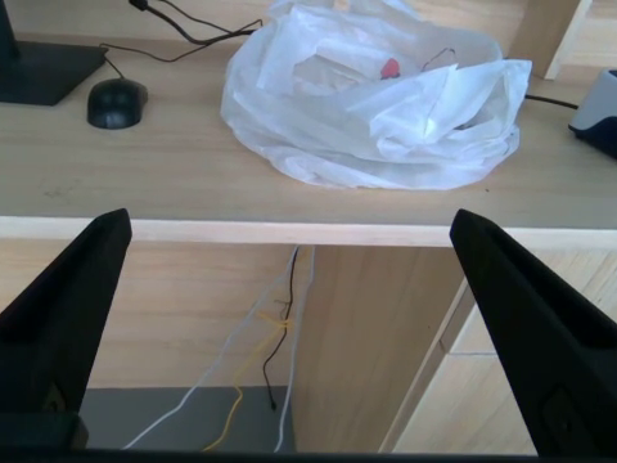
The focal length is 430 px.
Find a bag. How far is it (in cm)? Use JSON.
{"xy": [381, 95], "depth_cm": 30.9}
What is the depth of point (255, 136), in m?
0.371
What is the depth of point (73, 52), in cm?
54.6
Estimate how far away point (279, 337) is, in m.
1.081
